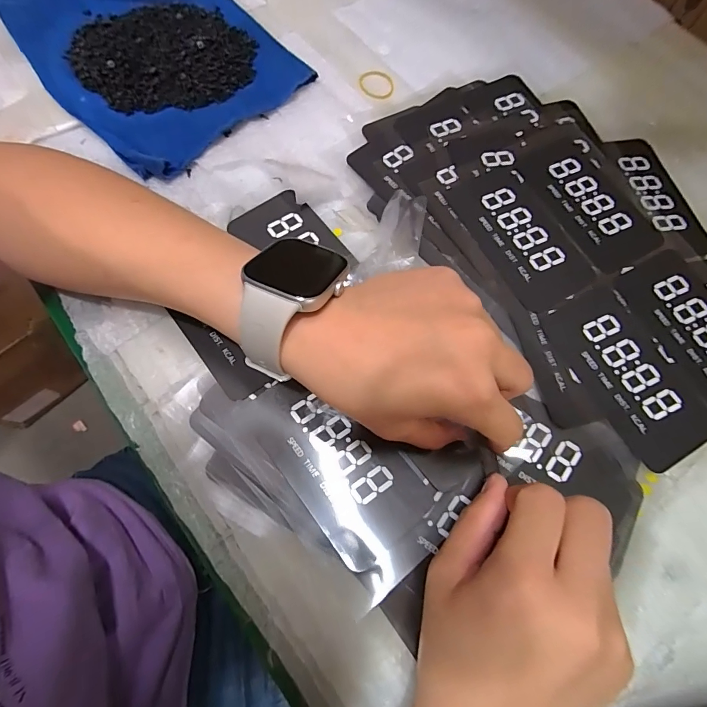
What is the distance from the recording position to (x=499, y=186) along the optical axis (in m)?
0.291

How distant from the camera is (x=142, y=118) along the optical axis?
303 mm

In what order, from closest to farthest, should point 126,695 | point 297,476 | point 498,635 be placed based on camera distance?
point 498,635
point 297,476
point 126,695

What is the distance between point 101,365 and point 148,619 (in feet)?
0.690

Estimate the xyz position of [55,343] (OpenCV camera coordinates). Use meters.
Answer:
(-0.676, -0.024, 0.888)

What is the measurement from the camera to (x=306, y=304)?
0.165 metres

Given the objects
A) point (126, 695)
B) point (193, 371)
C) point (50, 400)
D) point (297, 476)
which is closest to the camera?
point (297, 476)

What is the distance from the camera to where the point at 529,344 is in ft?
0.832

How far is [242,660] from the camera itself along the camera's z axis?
37.0 cm

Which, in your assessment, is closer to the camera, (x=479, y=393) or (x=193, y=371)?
(x=479, y=393)

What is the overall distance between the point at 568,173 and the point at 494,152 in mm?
58

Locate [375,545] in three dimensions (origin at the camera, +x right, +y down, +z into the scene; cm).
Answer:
(1.2, 10.2, 20.8)

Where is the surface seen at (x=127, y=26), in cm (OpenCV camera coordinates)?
(-18.7, -27.1, 32.4)

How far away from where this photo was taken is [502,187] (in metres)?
0.288

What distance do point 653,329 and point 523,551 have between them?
19.0 cm

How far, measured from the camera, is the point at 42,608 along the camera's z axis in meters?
0.227

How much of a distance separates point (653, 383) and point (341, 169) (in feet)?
0.832

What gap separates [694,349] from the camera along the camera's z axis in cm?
25.4

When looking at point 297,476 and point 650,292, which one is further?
point 650,292

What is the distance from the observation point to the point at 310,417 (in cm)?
23.5

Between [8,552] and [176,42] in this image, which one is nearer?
[8,552]

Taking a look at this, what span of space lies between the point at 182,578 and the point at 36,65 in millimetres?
446

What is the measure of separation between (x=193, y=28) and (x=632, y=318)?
1.324 ft
